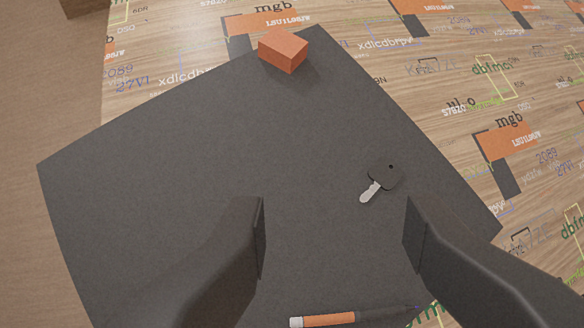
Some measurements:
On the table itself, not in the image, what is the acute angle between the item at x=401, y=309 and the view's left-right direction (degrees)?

About 3°

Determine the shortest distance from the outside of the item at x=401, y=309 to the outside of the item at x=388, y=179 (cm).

About 8 centimetres

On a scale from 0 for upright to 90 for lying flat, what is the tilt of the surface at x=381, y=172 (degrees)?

About 90°

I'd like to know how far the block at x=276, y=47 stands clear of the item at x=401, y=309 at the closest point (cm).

About 21 centimetres

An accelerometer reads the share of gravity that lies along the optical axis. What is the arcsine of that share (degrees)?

About 64°

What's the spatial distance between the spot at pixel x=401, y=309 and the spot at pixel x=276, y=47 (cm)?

About 25 centimetres

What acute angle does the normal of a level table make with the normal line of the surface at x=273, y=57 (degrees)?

About 90°

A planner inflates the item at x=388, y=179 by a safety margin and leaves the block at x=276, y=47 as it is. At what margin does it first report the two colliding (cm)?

About 12 centimetres

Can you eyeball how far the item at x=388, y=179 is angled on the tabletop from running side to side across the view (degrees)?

About 47°

